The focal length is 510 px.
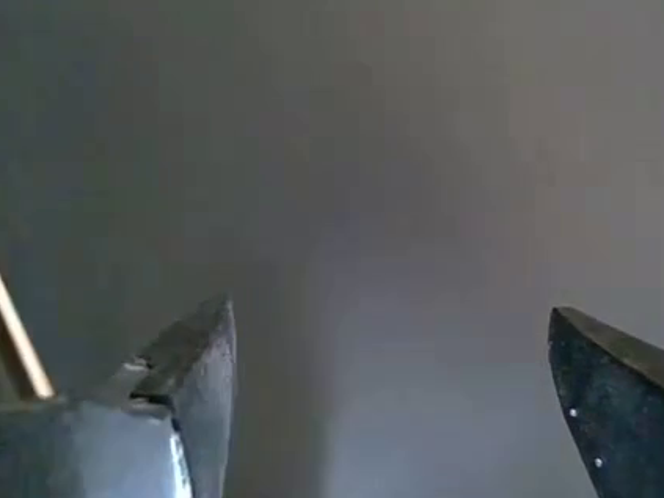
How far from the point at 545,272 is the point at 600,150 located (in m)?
0.06

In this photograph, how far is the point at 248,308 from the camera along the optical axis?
24.1cm

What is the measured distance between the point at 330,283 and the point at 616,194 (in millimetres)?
131

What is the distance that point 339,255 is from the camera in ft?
0.76

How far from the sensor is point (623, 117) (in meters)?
0.20

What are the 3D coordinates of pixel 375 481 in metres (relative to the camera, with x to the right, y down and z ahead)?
(0.022, 0.113, 0.248)

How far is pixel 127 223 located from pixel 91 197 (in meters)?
0.02

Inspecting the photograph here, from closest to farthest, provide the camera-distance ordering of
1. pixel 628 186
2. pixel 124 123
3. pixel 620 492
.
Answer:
pixel 620 492
pixel 628 186
pixel 124 123

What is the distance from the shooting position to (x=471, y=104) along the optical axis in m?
0.21

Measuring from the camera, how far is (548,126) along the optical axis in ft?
0.68

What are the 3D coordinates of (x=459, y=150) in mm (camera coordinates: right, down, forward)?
(55, -42, 215)

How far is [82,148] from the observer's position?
238mm

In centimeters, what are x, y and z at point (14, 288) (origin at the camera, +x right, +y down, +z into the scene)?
(-14.8, 1.8, 25.5)

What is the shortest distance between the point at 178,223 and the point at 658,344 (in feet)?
0.73

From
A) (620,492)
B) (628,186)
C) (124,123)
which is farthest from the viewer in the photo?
(124,123)

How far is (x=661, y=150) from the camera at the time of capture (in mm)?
202

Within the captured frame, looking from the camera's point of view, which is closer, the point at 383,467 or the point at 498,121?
the point at 498,121

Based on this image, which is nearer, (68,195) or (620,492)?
(620,492)

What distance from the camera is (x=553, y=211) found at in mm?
213

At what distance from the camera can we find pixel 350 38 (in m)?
0.21

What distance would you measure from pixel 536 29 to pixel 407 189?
0.08 metres

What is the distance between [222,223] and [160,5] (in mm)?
95
